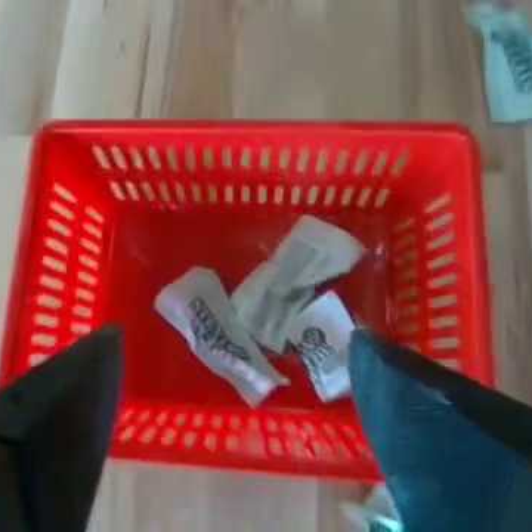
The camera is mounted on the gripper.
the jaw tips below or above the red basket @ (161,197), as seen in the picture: below
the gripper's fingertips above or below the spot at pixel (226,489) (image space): above
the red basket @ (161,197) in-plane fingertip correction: 2.8 cm to the left / 1.3 cm up
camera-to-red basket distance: 21.4 cm
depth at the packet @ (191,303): 19.9 cm
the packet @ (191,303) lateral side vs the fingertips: left
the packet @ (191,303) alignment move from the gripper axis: 1.4 cm to the left / 2.5 cm down
